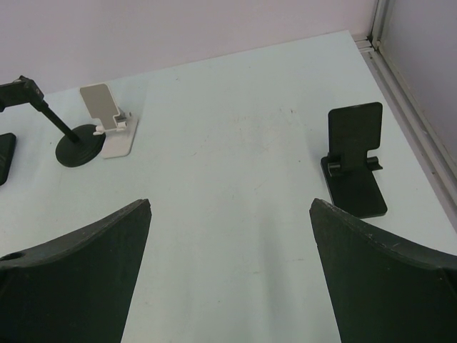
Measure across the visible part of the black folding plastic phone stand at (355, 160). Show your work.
True span ≈ 8.8 cm
Endpoints: (321, 162), (377, 159)
Apparent span = √((377 - 321)² + (162 - 159)²) = 56 px
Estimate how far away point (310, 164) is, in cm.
46.8
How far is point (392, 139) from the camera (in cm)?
46.3
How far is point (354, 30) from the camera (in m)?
0.656
